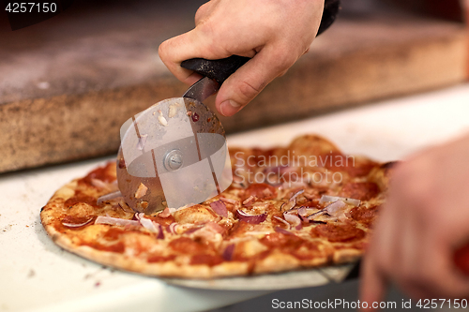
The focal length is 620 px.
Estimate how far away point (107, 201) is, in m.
0.594
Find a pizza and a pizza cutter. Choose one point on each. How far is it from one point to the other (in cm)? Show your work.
Pizza: at (232, 222), depth ~ 55.7 cm
Pizza cutter: at (177, 145), depth ~ 55.7 cm
Gap across the image ~ 8.4 cm
Depth gap = 55.7 - 55.7 = 0.0 cm
Straight-line distance = sqrt(gap across the image**2 + depth gap**2) = sqrt(8.4**2 + 0.0**2) = 8.4 cm
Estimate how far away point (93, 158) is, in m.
0.766
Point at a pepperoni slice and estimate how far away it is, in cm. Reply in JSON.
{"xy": [339, 232], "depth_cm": 53.0}
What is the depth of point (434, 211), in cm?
38.1
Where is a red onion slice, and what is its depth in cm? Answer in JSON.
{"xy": [115, 221], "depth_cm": 54.4}
